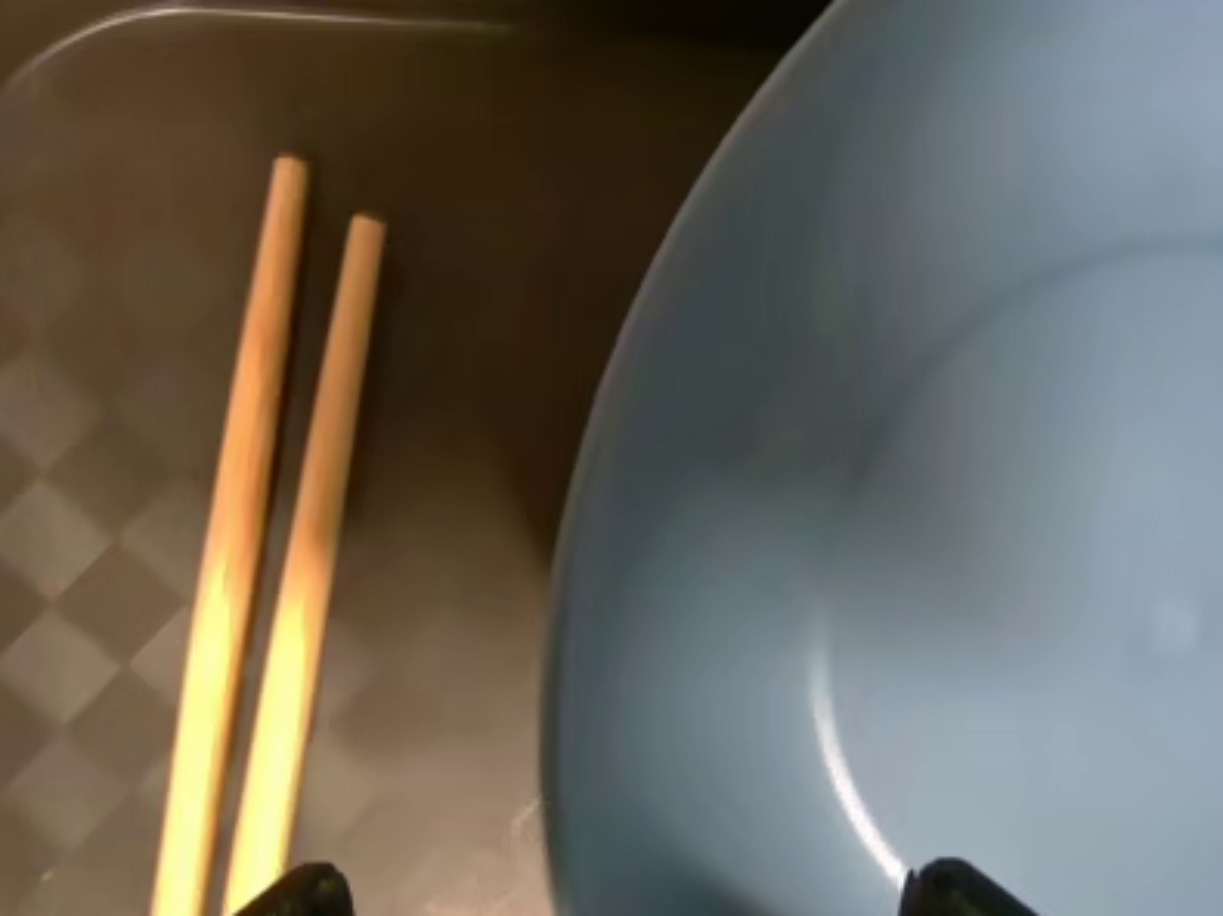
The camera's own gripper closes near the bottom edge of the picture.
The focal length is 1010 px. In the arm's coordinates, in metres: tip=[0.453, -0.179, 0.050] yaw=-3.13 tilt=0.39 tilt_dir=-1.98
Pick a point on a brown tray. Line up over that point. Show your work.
Brown tray: pixel (1, 153)
Where the gripper would land: (565, 751)
Error right in the picture ≈ -0.073 m
Error up in the picture ≈ 0.080 m
Picture right, in the arm's axes = (cos(yaw), sin(yaw)) = (cos(-3.13), sin(-3.13)) = (-1.000, -0.012)
Picture up, in the arm's axes = (-sin(yaw), cos(yaw)) = (0.012, -1.000)
Move = error right · picture right + error up · picture up = -0.073 · (-1.000, -0.012) + 0.080 · (0.012, -1.000) = (0.074, -0.079) m
New position = tip + move = (0.453, -0.179) + (0.074, -0.079) = (0.527, -0.258) m
Distance to move = √(0.074² + (-0.079)²) = 0.108 m
Lined up before moving (within 0.02 m)? 0.108 ≥ 0.02, so no
